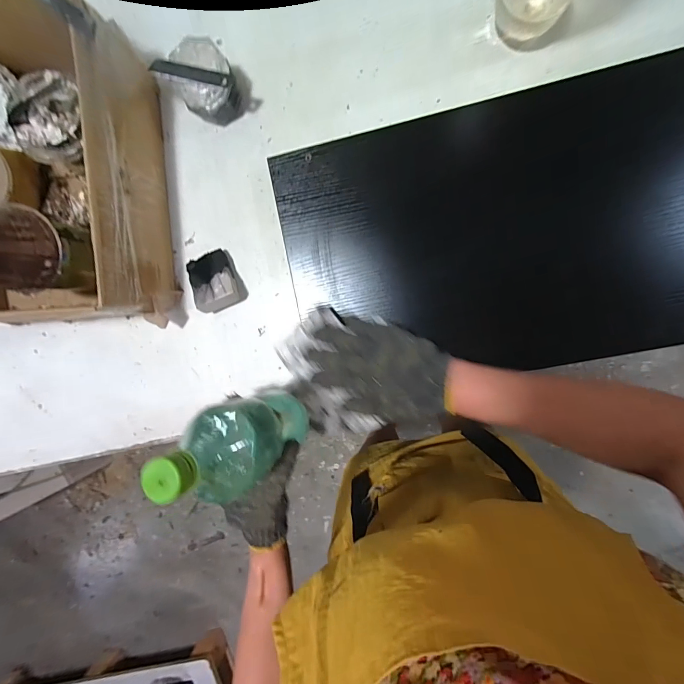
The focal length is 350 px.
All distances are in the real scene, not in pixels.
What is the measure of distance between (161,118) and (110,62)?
0.08 m

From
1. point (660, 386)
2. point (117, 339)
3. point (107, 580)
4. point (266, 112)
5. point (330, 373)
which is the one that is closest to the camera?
point (330, 373)

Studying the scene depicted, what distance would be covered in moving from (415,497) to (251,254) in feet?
1.24

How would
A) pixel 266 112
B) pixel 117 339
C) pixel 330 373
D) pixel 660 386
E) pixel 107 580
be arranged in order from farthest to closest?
1. pixel 107 580
2. pixel 660 386
3. pixel 117 339
4. pixel 266 112
5. pixel 330 373

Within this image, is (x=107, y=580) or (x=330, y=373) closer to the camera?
(x=330, y=373)

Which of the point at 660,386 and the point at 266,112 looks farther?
the point at 660,386

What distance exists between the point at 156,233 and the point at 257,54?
0.857 feet

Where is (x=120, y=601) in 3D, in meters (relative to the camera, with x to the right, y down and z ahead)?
(-1.074, 1.256, 1.689)

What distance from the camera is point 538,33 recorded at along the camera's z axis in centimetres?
37.9

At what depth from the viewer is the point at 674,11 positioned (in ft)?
1.28

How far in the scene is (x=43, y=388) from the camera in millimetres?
528

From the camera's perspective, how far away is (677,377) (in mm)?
1199

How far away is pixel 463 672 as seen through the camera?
17.3 centimetres

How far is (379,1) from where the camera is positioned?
42.5cm

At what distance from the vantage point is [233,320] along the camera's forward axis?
47.2cm

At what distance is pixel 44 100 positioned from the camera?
38.8 centimetres

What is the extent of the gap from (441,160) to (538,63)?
0.20m

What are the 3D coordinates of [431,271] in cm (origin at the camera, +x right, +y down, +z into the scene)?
(17.1, -13.5, 66.6)

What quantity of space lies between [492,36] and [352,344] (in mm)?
398

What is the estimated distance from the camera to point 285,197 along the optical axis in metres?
0.42

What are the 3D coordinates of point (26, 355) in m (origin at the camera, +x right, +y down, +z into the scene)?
(-0.469, 0.020, 0.519)

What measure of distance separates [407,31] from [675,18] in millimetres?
296

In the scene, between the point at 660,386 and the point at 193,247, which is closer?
the point at 193,247
